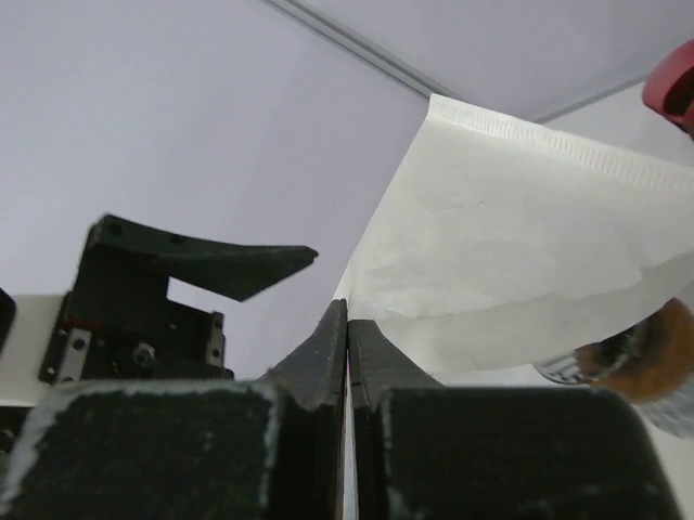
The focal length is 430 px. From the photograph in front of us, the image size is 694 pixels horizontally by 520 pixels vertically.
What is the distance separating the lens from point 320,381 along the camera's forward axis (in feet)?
0.261

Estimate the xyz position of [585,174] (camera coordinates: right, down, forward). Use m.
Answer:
(0.104, -0.039, 0.188)

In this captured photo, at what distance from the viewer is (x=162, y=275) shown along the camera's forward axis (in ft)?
0.837

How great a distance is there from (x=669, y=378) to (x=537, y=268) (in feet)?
0.673

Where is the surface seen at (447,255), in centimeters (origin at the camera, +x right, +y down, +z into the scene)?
(4.2, -0.3, 18.5)

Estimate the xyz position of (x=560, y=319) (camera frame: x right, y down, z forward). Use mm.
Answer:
(95, 26, 192)

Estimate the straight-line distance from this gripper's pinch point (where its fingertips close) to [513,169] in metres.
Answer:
0.105

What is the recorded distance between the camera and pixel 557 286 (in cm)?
19.2

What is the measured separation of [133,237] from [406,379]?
0.207 m

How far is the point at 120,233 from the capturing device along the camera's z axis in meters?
0.237

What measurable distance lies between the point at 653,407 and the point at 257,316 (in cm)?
61.9

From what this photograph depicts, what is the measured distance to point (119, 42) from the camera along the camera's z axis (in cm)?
70.4

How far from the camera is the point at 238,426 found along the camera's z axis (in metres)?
0.032

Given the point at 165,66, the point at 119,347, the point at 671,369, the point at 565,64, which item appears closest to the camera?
the point at 119,347

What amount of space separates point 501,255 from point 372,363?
4.75 inches

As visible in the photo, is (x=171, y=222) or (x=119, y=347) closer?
(x=119, y=347)

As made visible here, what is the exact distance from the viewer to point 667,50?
56.4cm

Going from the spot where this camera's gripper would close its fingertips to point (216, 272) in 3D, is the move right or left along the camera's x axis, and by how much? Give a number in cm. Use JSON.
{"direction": "left", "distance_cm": 8.1}

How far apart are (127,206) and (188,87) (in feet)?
0.768

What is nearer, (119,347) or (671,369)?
(119,347)

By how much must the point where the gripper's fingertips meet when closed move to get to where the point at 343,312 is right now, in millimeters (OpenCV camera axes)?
(-1, -2, -20)

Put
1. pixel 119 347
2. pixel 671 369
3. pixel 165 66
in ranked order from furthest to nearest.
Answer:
pixel 165 66
pixel 671 369
pixel 119 347

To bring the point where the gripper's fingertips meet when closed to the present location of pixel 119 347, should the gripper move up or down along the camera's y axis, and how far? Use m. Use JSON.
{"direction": "down", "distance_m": 0.029}

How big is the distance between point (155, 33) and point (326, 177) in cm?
38.3

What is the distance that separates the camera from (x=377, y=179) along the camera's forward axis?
855 millimetres

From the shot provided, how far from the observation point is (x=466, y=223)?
0.190m

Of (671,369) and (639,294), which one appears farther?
(671,369)
